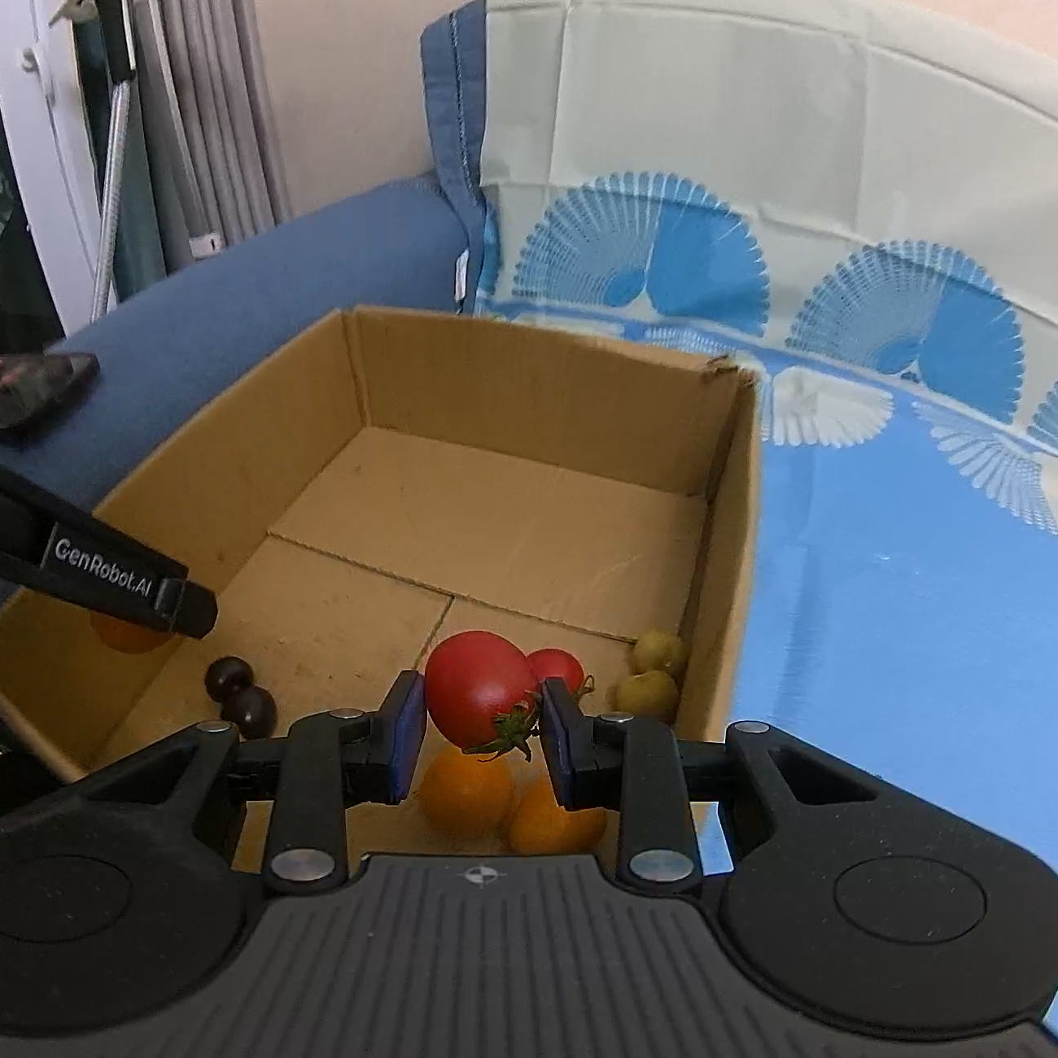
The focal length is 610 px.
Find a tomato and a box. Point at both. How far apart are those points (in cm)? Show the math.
Tomato: at (482, 681), depth: about 12.8 cm
Box: at (409, 479), depth: about 40.9 cm
Offset across the image: about 8.9 cm
Depth offset = 40.9 - 12.8 = 28.1 cm
Total distance = sqrt(offset across the image^2 + depth offset^2) = sqrt(8.9^2 + 28.1^2) = 29.5 cm
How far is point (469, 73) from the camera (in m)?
0.518
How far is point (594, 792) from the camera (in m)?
0.094
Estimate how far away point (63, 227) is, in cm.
75.6
